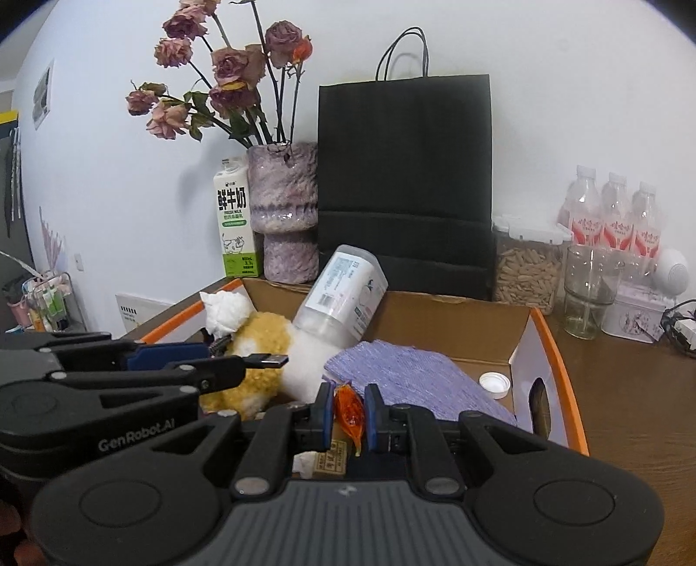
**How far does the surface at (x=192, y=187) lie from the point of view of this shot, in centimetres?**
69.0 centimetres

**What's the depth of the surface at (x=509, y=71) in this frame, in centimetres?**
35.9 centimetres

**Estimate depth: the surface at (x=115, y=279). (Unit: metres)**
1.009 metres

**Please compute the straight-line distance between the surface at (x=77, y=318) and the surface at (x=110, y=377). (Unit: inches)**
73.9 inches

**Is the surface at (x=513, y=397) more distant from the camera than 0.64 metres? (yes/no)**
no

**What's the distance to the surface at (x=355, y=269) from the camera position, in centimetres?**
26.3 centimetres

